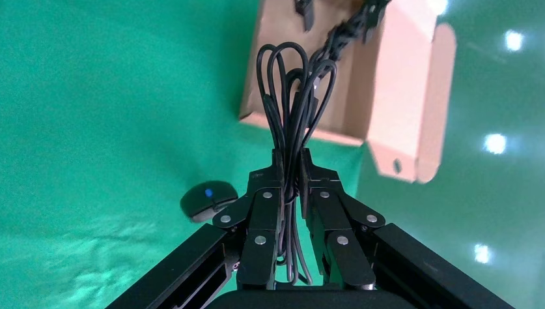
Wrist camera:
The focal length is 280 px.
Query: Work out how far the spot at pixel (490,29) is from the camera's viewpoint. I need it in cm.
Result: The spot at pixel (490,29) lies at roughly 61.1 cm from the camera.
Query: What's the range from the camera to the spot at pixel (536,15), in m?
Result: The spot at pixel (536,15) is at a depth of 0.667 m.
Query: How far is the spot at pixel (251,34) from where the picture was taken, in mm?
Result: The distance between the lens and the spot at pixel (251,34) is 398 mm.
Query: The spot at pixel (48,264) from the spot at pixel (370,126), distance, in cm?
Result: A straight line from the spot at pixel (48,264) to the spot at pixel (370,126) would be 46.2 cm long.
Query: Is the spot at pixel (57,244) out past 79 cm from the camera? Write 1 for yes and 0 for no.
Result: 0
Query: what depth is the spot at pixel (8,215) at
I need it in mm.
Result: The distance between the lens and the spot at pixel (8,215) is 303 mm.
